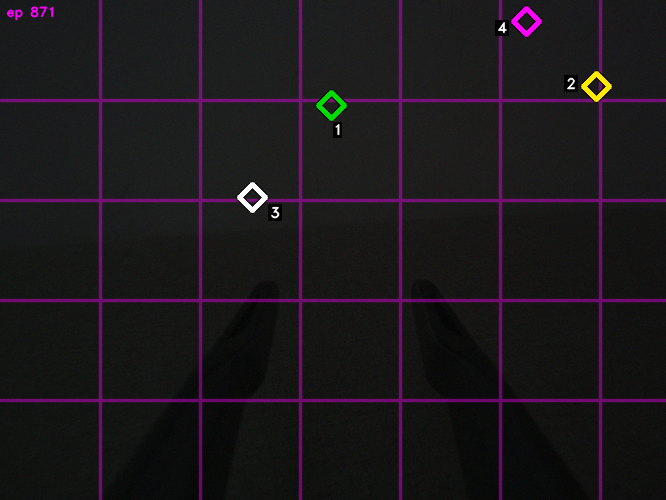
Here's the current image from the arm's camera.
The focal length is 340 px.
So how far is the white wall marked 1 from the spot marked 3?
151 millimetres or so.
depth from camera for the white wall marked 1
I'd say 400 millimetres.
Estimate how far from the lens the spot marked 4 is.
The depth is 389 millimetres.
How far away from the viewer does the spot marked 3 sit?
Somewhere near 444 millimetres.
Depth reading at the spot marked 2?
Around 457 millimetres.
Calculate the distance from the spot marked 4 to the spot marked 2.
Approximately 167 millimetres.
